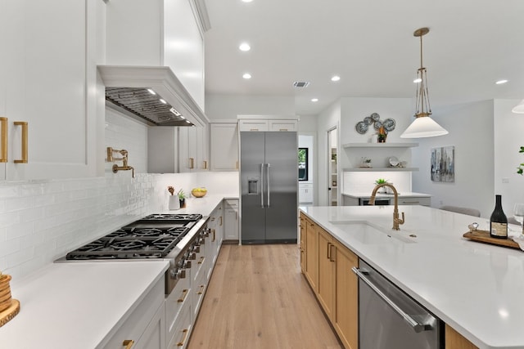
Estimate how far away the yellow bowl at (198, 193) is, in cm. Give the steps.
Edges: (191, 193), (206, 193)
True span ≈ 27.4 cm
Span in pixels = 206 − 191 = 15 px
Focal length ≈ 260 px
Depth = focal length × true span ÷ span in pixels = 260 × 27.4 ÷ 15 = 474.9 cm
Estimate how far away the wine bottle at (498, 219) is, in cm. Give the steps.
Edges: (499, 194), (498, 238)
True span ≈ 26.7 cm
Span in pixels = √((499 − 498)² + (238 − 194)²) = 44 px
Depth = focal length × true span ÷ span in pixels = 260 × 26.7 ÷ 44 = 157.8 cm
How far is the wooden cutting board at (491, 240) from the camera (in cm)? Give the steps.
Edges: (463, 234), (519, 244)
True span ≈ 34.9 cm
Span in pixels = √((519 − 463)² + (244 − 234)²) = 57 px
Depth = focal length × true span ÷ span in pixels = 260 × 34.9 ÷ 57 = 159.2 cm
